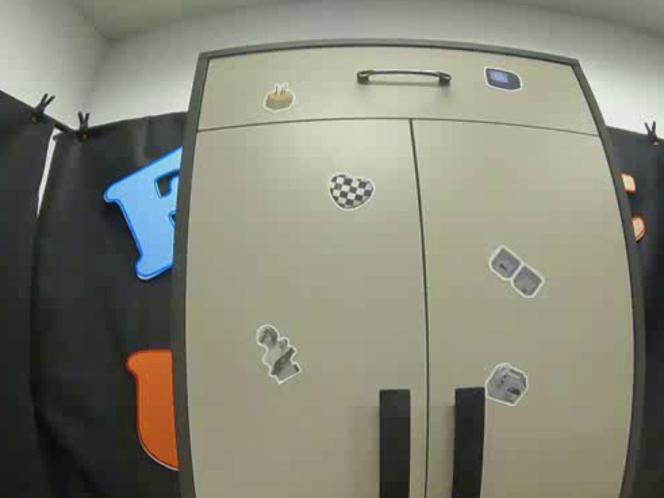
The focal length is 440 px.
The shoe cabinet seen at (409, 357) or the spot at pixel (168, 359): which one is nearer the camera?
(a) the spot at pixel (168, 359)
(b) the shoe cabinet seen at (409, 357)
(b)
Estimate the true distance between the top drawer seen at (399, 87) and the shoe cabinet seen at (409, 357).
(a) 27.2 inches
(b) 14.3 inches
(b)
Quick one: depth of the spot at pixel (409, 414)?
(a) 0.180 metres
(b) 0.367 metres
(b)
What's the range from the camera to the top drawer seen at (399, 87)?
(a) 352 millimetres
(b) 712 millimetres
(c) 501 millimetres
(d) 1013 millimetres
(c)
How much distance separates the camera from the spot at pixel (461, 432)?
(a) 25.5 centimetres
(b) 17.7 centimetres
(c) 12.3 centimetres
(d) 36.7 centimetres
(d)
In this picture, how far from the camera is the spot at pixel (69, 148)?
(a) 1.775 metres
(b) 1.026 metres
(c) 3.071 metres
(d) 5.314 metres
(b)
